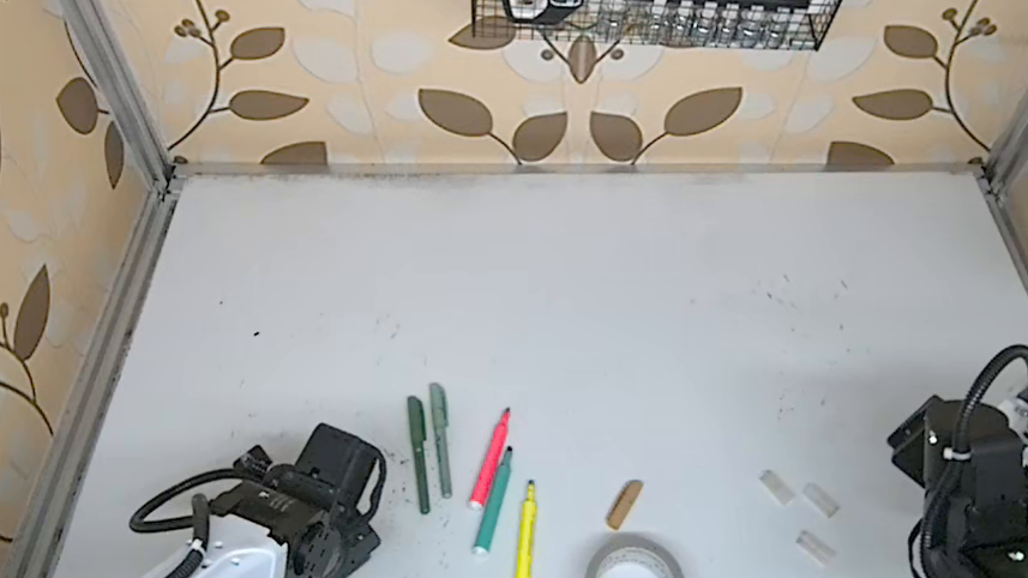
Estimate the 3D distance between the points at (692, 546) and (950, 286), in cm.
49.4
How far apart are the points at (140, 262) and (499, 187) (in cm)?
49.4
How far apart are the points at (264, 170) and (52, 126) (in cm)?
28.9
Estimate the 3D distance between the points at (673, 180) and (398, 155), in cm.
38.5
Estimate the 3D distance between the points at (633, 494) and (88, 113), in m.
0.82
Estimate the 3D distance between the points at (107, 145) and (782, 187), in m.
0.91
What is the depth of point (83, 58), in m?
1.09
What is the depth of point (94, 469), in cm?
97.2
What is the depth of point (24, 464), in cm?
96.5
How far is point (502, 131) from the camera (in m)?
1.22
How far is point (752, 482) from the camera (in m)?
0.93
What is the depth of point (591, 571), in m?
0.84
